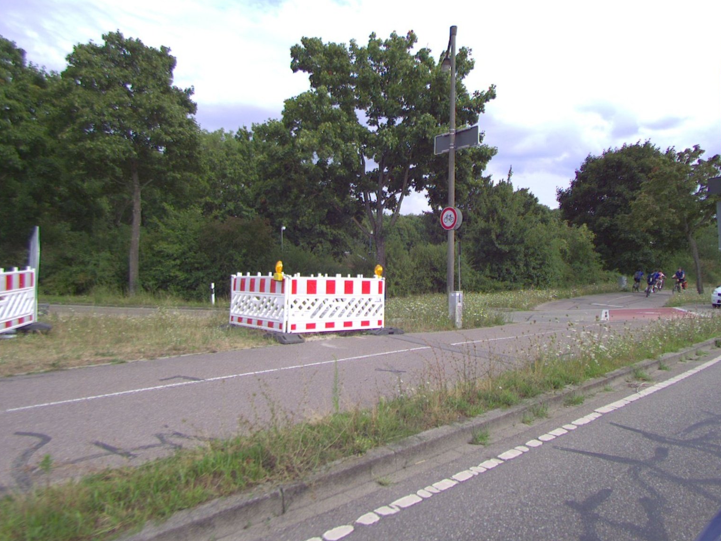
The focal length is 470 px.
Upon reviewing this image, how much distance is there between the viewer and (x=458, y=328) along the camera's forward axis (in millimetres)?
10938

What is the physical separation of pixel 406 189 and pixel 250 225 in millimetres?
8031

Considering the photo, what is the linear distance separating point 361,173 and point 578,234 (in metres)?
20.9

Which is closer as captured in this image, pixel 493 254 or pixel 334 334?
pixel 334 334

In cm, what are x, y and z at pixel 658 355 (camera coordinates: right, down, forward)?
(483, 133, 756)

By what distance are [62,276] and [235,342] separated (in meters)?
19.9

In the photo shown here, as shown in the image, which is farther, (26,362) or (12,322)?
(12,322)

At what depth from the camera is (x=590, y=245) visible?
111 feet

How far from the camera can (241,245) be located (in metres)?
23.5

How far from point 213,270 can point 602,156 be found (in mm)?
35980

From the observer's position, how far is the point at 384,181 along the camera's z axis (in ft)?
70.6

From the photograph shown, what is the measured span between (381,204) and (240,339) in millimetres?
14364

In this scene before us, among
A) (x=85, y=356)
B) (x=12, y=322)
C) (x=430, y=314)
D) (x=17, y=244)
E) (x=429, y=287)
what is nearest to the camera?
(x=85, y=356)

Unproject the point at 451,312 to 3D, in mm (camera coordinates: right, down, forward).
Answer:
(2216, 975, 11294)

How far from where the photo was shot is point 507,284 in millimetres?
27984

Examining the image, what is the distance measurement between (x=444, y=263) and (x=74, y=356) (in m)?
21.3

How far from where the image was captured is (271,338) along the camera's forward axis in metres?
7.97

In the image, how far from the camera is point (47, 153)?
86.5 ft

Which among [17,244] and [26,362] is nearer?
[26,362]

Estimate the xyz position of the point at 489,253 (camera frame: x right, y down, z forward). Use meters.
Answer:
(8.26, -1.02, 29.97)

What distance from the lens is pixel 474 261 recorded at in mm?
29006

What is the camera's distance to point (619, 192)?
1560 inches

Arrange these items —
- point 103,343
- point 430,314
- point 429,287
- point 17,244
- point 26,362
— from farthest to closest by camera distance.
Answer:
point 17,244 > point 429,287 > point 430,314 > point 103,343 > point 26,362
